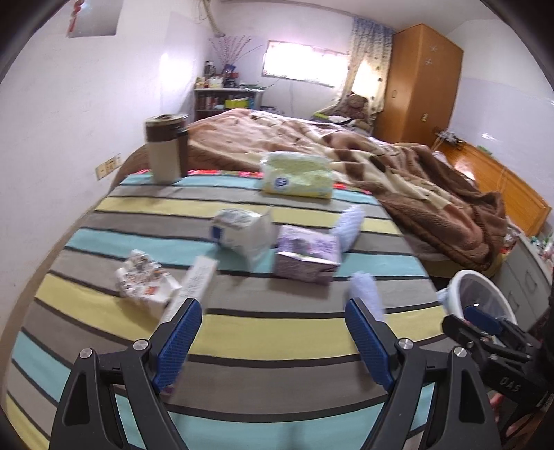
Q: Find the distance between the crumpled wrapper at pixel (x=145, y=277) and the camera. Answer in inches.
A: It's roughly 7.1 inches from the lens.
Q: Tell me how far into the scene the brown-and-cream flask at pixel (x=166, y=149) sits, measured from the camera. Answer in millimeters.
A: It's roughly 314 millimeters from the lens.
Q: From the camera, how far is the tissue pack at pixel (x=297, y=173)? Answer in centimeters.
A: About 38.5 centimeters from the camera.
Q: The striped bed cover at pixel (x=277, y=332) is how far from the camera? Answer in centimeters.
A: It's 19.0 centimeters away.
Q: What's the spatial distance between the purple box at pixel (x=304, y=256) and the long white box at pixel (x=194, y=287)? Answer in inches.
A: 4.6 inches
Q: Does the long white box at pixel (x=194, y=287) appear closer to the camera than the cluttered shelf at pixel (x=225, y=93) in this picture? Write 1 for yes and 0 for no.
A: 1
